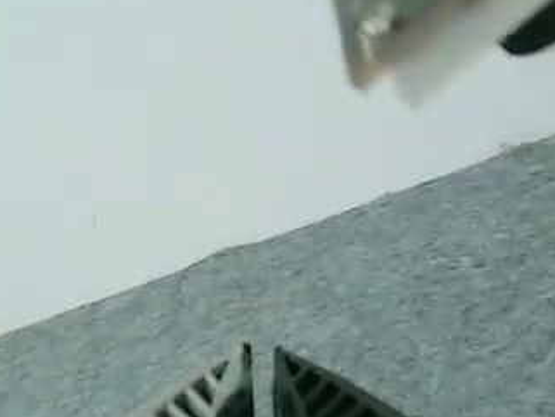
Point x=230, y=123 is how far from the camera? 46.3 centimetres.
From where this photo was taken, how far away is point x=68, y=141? 46.8 centimetres.
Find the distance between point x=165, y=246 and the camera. 49.4 centimetres.
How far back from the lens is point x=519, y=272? 36.0 centimetres.
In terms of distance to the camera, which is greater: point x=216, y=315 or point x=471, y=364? Point x=216, y=315.
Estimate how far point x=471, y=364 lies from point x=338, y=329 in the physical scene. 7.8 centimetres.
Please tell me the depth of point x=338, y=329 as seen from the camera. 37.8 centimetres.
